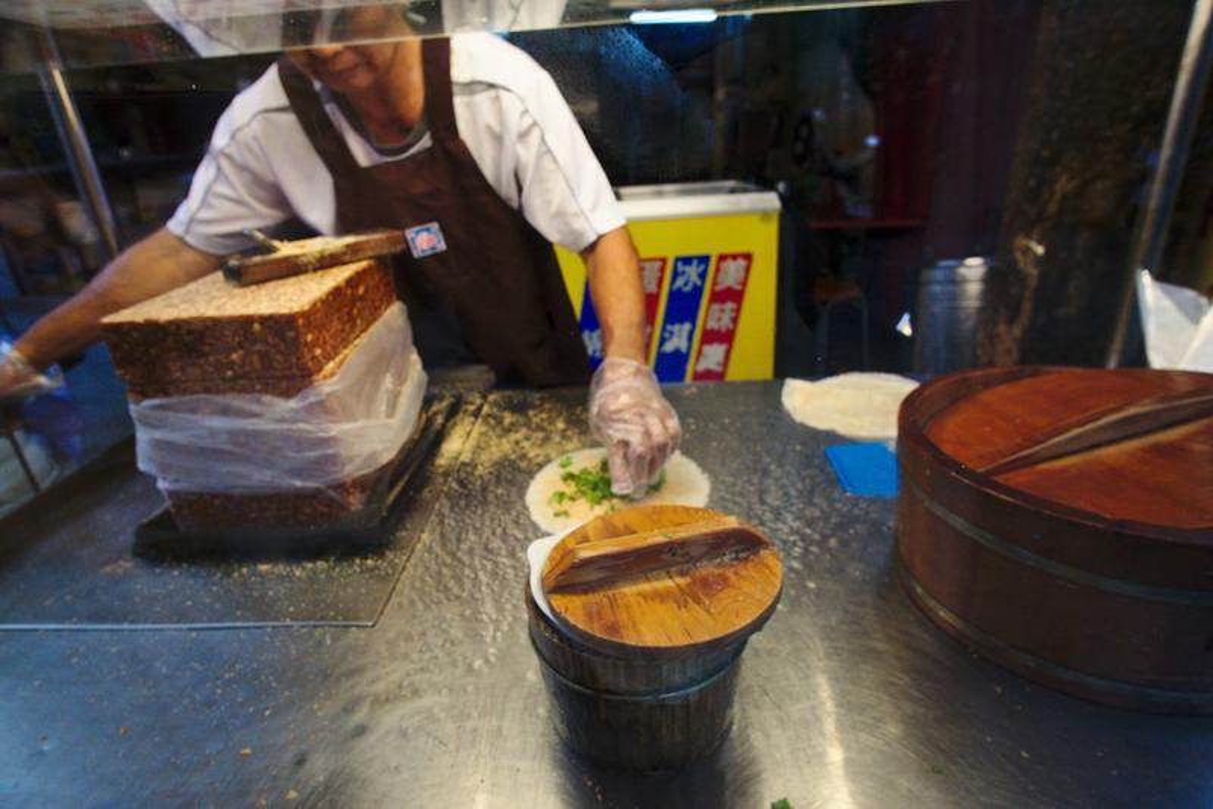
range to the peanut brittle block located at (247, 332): 79.2 centimeters
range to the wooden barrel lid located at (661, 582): 60.2 centimeters
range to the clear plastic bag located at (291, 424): 83.7 centimeters
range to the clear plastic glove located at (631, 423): 95.0 centimeters
